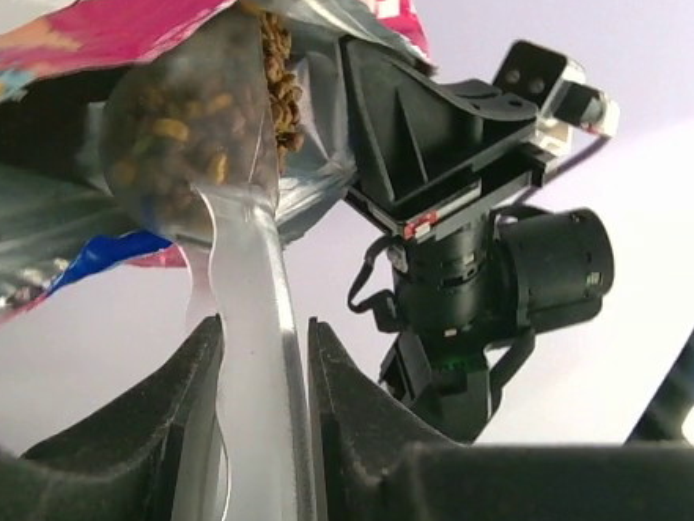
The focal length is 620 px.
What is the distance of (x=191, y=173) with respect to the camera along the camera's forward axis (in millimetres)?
164

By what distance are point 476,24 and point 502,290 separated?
0.402 m

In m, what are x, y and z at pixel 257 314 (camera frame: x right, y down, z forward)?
(-0.020, 0.012, 0.138)

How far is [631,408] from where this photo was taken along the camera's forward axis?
0.908 meters

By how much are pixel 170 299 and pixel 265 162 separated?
0.614m

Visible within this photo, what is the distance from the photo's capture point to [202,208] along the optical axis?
16.2 centimetres

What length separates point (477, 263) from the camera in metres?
0.368

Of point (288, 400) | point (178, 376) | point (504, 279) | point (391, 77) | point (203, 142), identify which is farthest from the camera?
point (504, 279)

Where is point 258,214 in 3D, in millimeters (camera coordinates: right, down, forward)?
(-23, -12, 156)

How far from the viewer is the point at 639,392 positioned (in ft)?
2.949

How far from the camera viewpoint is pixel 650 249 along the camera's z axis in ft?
2.673

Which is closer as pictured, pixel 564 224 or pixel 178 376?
pixel 178 376

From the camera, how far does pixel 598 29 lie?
0.701 meters

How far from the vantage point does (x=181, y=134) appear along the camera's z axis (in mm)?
166

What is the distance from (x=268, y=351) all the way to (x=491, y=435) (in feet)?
2.683

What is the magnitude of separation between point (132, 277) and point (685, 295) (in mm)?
716

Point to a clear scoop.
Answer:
(244, 279)

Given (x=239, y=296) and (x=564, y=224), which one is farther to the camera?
(x=564, y=224)
